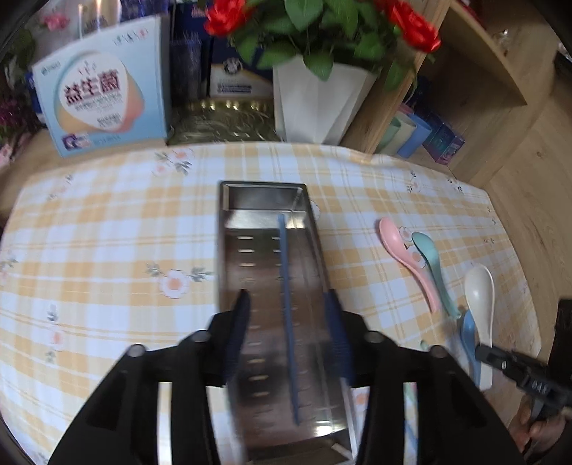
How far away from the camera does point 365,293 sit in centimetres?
23.9

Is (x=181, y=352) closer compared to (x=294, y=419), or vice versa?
(x=181, y=352)

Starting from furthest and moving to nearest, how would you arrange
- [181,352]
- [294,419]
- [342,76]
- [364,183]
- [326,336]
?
[364,183] → [342,76] → [326,336] → [294,419] → [181,352]

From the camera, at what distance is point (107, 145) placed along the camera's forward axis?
1.018 ft

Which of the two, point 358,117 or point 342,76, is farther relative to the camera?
point 358,117

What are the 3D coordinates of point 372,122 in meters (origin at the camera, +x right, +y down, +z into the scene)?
(0.147, -0.187, 0.328)

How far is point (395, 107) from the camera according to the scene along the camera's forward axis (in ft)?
0.937

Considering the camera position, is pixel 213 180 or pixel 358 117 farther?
pixel 358 117

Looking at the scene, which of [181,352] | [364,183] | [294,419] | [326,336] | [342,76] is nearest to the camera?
[181,352]

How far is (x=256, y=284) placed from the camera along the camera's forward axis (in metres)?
0.219

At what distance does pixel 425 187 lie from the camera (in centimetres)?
40.0

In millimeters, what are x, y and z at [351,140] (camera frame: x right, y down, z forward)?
(122, -173, 386)

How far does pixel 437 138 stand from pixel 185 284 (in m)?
0.737

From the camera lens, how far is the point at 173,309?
0.185 metres

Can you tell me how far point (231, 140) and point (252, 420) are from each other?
16.21 inches

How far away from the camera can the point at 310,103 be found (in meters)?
0.287

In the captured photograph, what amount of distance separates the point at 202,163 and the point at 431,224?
38.9cm

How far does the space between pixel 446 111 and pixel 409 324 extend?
2.303ft

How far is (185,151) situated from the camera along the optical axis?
0.303 meters

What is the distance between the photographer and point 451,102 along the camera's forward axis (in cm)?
48.8

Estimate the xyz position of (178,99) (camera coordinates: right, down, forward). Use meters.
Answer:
(-0.240, -0.299, 0.397)

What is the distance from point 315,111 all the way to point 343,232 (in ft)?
0.603

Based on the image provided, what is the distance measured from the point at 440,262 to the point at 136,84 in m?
0.553
